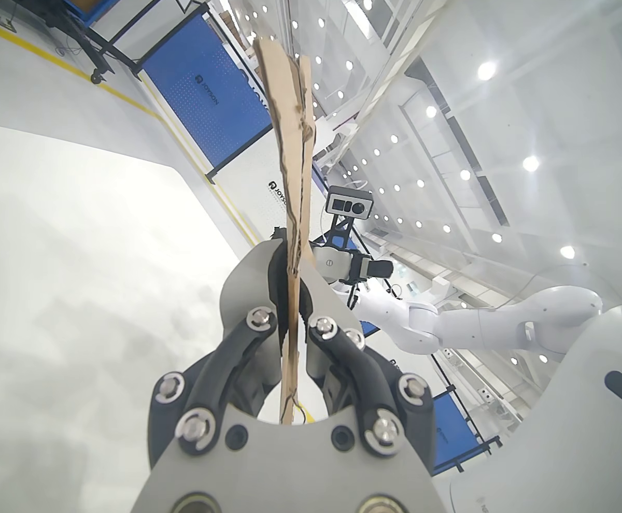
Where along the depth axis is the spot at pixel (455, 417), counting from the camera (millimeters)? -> 3328mm
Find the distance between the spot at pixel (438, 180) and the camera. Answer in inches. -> 209.5in
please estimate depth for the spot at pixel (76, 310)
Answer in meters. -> 0.214m
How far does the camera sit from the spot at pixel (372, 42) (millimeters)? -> 4164mm
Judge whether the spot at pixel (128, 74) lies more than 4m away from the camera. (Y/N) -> N
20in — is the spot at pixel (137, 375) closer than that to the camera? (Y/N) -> Y
